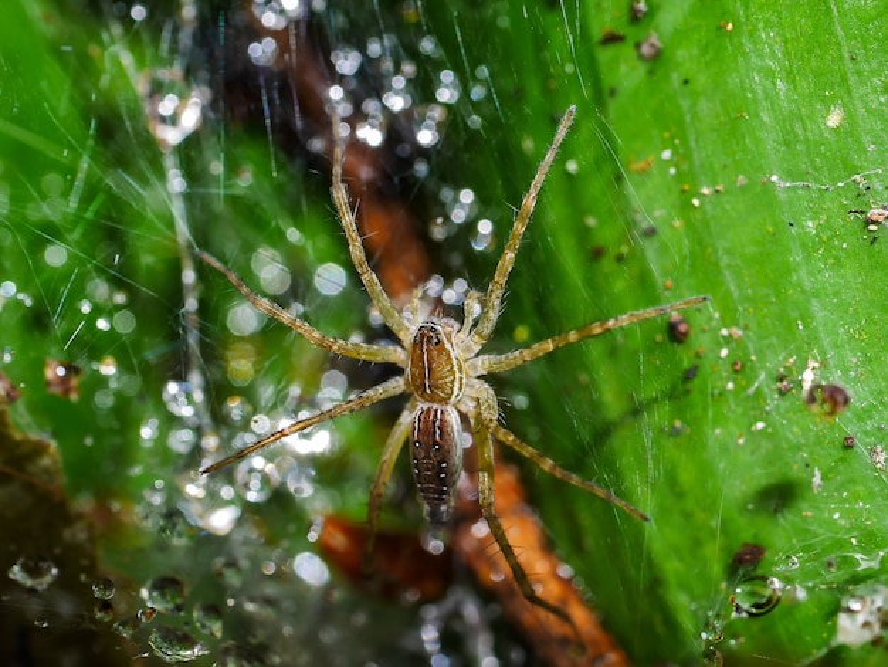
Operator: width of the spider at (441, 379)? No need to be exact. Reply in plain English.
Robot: Looks like 1 in.
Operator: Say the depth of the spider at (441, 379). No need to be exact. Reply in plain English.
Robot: Somewhere near 2 in.
